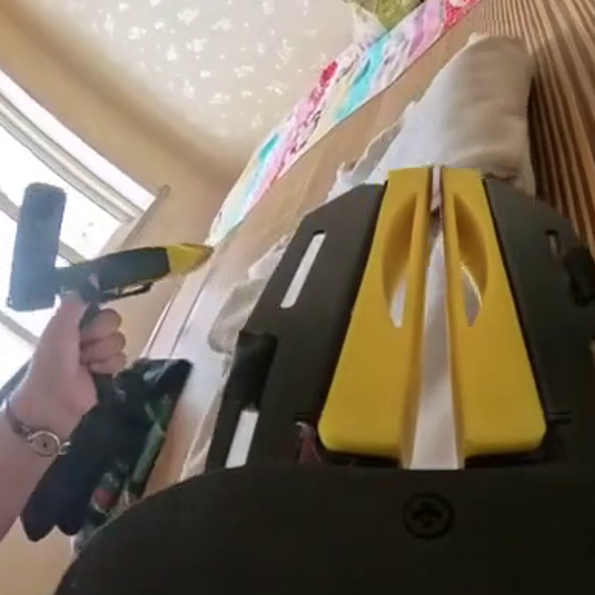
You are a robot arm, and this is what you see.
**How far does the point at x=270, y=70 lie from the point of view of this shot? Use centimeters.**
about 180 centimeters

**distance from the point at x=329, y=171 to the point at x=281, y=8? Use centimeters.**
about 120 centimeters

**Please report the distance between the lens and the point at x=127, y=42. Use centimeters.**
about 194 centimeters

